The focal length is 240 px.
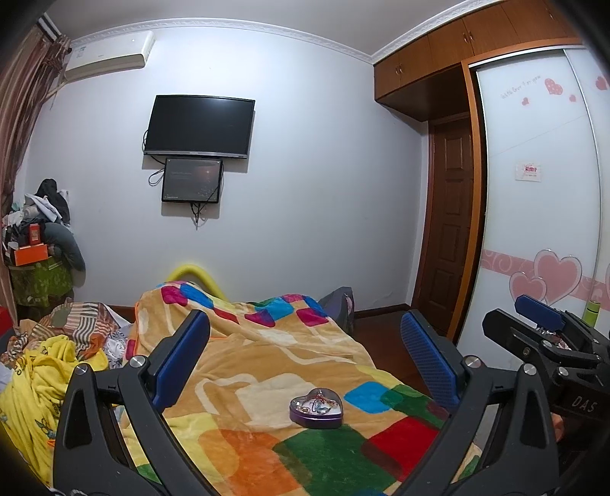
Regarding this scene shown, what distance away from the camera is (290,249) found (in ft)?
5.719

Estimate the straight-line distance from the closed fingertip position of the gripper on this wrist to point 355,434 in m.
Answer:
0.352

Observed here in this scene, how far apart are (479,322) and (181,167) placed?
6.579 ft

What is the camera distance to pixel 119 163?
3.811 feet

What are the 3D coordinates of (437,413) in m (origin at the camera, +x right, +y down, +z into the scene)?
(0.280, 0.354, 0.340)

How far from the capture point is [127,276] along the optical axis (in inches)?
51.32

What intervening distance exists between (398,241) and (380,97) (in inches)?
54.08

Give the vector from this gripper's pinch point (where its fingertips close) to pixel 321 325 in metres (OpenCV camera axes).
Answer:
(0.067, 0.283, 0.769)

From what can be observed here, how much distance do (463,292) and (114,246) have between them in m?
2.226

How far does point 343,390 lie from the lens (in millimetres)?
442

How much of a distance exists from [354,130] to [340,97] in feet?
1.036

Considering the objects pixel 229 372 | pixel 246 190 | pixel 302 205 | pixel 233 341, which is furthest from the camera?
pixel 302 205

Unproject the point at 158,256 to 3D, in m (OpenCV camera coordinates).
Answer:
(-1.004, 0.070, 1.385)

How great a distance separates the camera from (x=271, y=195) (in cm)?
162.0

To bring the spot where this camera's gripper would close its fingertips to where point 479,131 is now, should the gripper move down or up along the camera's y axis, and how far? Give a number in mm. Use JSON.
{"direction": "up", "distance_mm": 667}

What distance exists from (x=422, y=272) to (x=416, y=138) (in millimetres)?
1388

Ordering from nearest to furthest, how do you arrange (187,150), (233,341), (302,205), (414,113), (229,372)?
(229,372)
(233,341)
(187,150)
(302,205)
(414,113)

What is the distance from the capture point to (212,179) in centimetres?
138.3

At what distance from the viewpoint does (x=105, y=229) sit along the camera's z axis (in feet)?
3.911

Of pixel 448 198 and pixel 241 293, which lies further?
pixel 448 198

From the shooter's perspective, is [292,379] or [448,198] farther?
[448,198]

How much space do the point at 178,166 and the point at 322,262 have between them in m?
1.283

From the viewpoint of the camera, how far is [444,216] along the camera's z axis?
189.5cm

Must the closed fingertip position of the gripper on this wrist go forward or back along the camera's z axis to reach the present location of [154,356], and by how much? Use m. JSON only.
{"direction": "back", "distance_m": 0.055}

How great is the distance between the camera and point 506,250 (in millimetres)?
868

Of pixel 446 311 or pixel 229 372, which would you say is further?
pixel 446 311

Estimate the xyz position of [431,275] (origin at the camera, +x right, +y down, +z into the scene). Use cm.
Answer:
(122.5, 28.4, 202.9)
